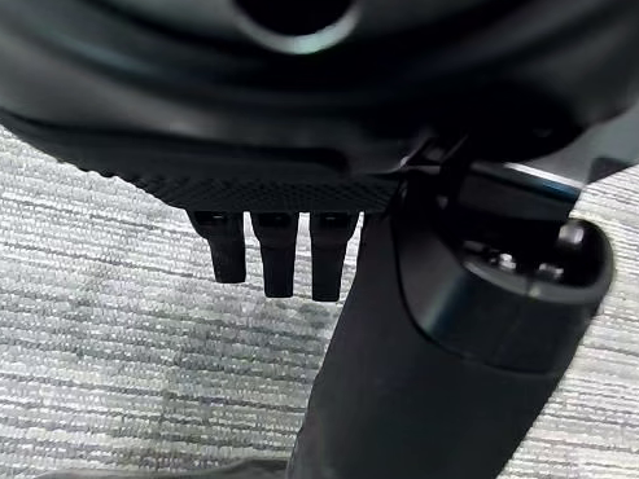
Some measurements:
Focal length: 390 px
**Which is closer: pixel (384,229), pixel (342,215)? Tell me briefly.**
Depth-wise, of pixel (384,229) and pixel (342,215), the nearer is pixel (384,229).

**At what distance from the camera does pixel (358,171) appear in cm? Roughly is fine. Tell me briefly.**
From the viewpoint of this photo, pixel (358,171) is 6 centimeters away.

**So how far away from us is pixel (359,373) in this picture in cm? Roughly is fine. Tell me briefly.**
The distance from the camera to pixel (359,373) is 7 centimeters.

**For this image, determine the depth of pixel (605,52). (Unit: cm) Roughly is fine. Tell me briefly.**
The estimated depth of pixel (605,52) from the camera is 5 centimeters.

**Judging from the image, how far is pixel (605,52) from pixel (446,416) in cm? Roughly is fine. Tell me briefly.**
The distance separating pixel (605,52) and pixel (446,416) is roughly 5 centimeters.

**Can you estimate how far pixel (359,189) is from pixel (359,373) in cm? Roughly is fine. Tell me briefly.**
Between pixel (359,373) and pixel (359,189), the distance is 3 centimeters.

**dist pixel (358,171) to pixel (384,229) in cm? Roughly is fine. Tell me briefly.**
The estimated distance from pixel (384,229) to pixel (358,171) is 1 centimeter.

